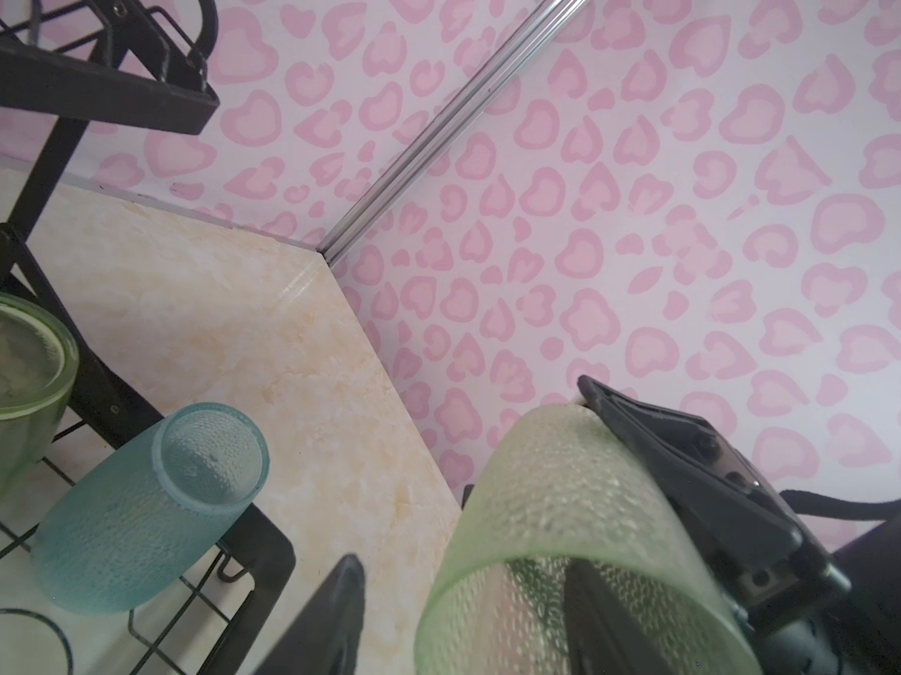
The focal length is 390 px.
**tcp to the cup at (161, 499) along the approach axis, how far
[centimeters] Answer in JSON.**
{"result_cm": 7.1}

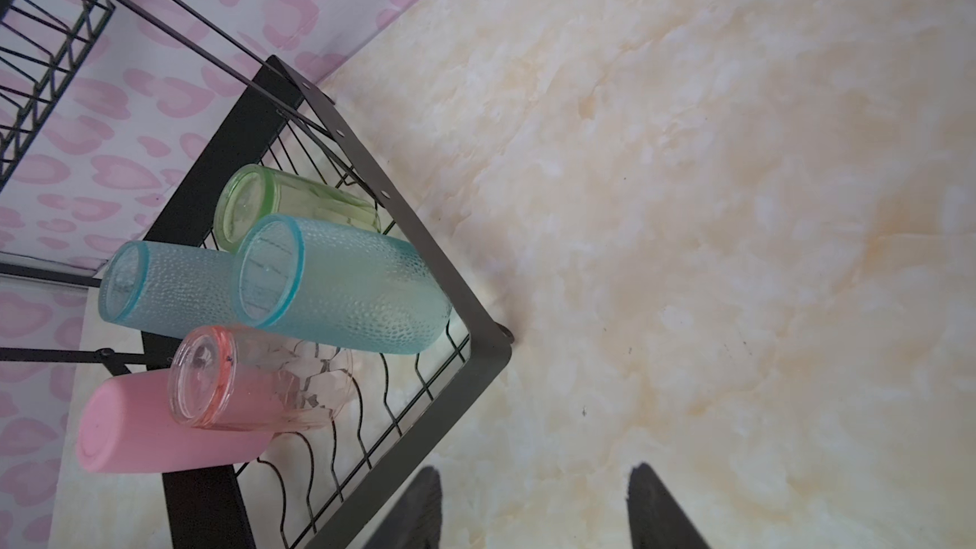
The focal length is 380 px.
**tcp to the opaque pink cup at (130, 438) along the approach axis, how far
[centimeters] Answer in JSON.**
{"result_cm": 11.7}

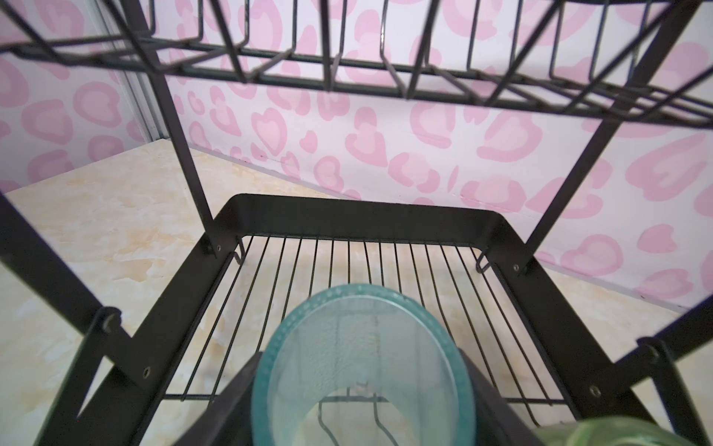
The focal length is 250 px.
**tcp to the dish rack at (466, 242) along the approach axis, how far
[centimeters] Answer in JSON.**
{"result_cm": 18.6}

